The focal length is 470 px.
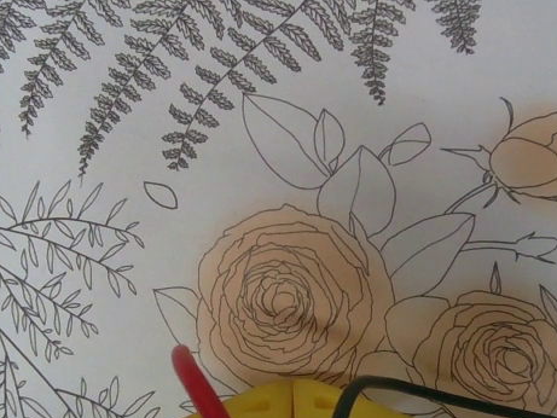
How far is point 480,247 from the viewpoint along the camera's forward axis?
89 millimetres

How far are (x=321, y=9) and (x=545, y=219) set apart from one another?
0.202 feet

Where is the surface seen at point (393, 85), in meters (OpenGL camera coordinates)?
(0.023, 0.025, -0.096)

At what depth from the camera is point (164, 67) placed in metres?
0.106

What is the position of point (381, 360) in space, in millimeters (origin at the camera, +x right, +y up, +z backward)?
(20, -30, -91)

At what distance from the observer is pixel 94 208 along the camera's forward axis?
10.6cm

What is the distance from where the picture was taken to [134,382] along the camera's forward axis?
0.329 feet

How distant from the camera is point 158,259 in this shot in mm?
102

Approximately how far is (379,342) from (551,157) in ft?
0.157

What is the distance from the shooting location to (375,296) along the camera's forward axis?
9.2 cm

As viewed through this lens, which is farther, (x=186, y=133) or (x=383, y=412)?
(x=186, y=133)

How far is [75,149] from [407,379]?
8.8 cm

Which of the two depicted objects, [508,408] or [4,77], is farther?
[4,77]

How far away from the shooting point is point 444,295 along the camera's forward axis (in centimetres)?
9.0

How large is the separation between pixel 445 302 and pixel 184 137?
6.4 centimetres

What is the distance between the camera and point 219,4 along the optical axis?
0.345 feet

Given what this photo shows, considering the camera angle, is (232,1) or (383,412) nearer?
(383,412)

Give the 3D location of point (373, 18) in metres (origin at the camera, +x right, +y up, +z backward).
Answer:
(0.020, 0.039, -0.098)

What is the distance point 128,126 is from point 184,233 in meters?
0.028

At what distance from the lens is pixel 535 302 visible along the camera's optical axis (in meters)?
0.086

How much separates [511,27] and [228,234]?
0.229 feet
